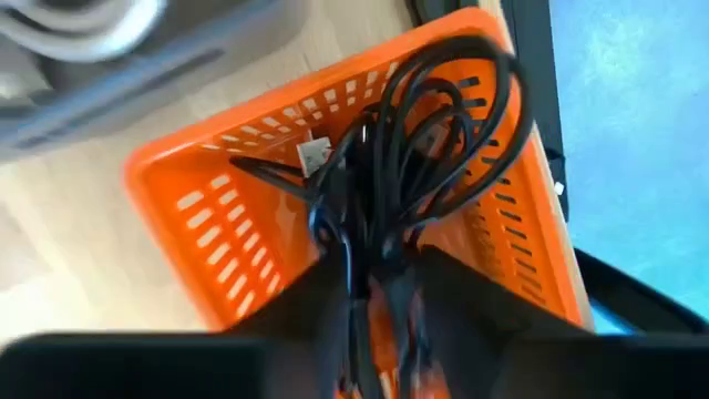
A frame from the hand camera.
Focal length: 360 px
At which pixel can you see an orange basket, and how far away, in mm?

(223, 211), 128 millimeters

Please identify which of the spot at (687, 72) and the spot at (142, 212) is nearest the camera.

The spot at (142, 212)

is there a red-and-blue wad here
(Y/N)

N

